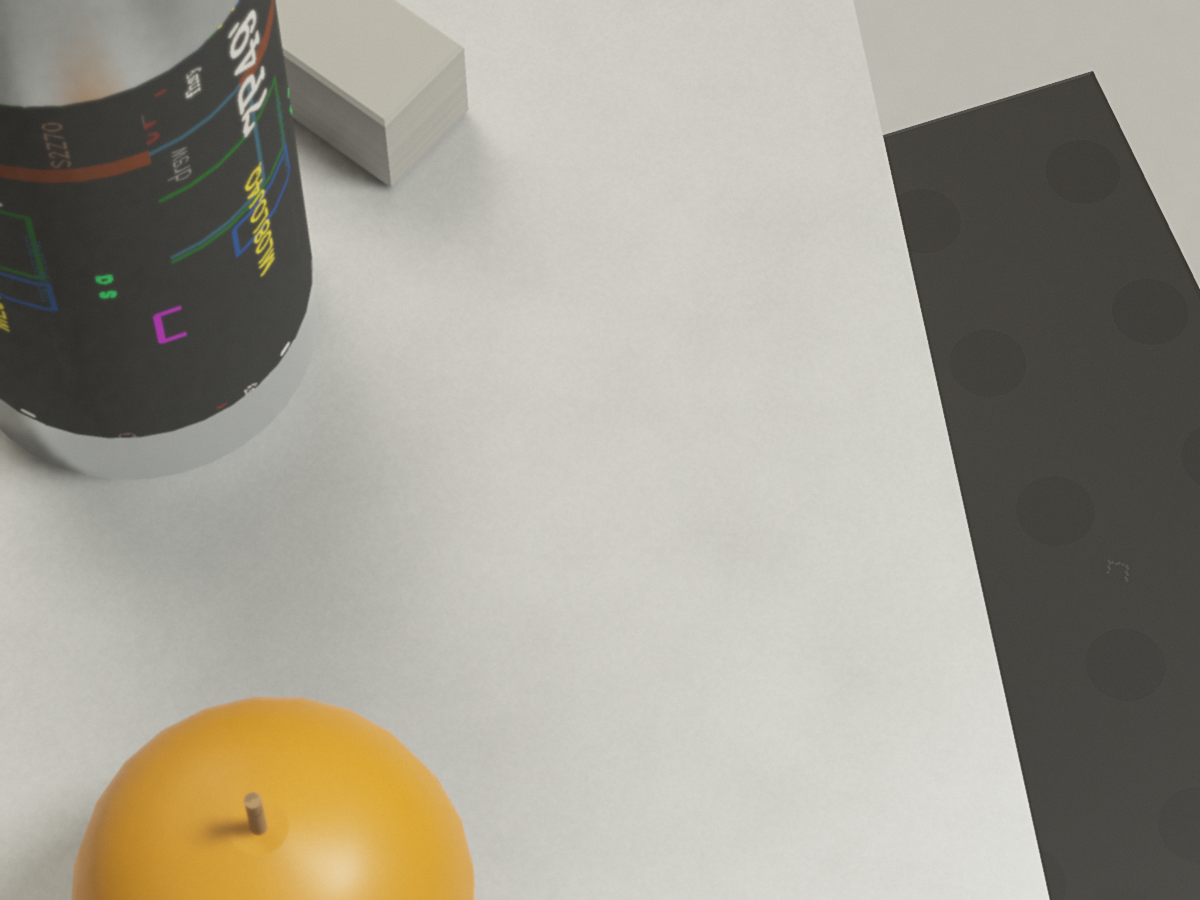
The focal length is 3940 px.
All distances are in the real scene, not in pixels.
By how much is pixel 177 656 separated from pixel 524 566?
0.059 metres

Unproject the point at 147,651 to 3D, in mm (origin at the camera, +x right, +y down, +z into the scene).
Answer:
(-74, 33, 647)

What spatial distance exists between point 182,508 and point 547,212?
83 mm

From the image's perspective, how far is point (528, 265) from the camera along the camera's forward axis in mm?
680

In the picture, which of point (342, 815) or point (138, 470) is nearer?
point (342, 815)

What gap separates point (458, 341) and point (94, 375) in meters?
0.072

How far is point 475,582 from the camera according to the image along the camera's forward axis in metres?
0.652

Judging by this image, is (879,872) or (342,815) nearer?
(342,815)

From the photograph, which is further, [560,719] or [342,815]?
[560,719]

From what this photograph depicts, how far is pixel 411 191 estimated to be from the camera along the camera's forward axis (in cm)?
68.7

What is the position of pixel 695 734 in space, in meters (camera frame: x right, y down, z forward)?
(0.015, 0.046, 0.639)

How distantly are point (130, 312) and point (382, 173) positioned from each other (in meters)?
0.085

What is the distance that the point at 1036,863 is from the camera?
0.628 meters

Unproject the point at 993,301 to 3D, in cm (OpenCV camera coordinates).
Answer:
(10.0, -3.8, 100.0)

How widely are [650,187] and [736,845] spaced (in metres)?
0.124

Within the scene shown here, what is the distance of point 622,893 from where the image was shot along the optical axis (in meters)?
0.626

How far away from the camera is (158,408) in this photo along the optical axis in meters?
0.641

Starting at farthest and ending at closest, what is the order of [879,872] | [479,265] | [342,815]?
[479,265]
[879,872]
[342,815]

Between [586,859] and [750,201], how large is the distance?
126 millimetres

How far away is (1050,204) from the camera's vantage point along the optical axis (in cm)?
101.3

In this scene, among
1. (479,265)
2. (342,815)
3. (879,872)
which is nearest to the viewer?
(342,815)

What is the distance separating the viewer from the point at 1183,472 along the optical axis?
977mm

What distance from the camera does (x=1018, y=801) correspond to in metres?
0.633
